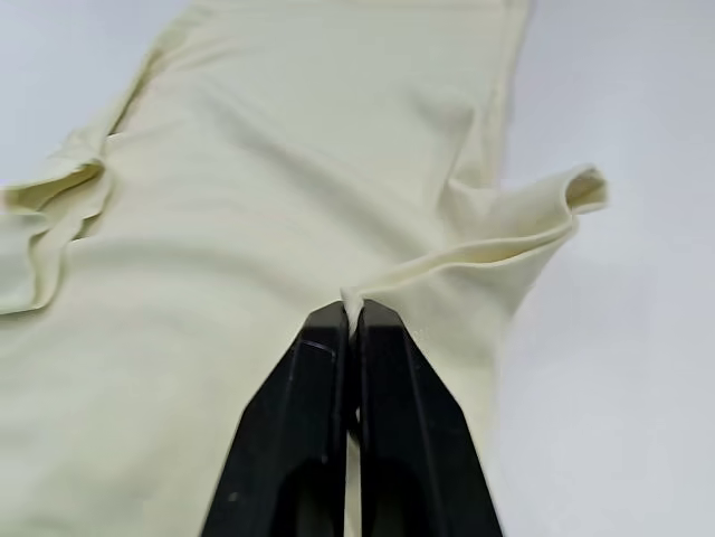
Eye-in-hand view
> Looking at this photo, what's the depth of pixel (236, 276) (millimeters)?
Approx. 167 mm.
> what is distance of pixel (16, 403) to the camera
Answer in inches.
Approx. 5.8 in.
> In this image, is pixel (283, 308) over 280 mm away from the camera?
Nope.
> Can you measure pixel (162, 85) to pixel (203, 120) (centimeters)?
Approx. 8.0 cm.
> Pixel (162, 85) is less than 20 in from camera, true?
Yep.
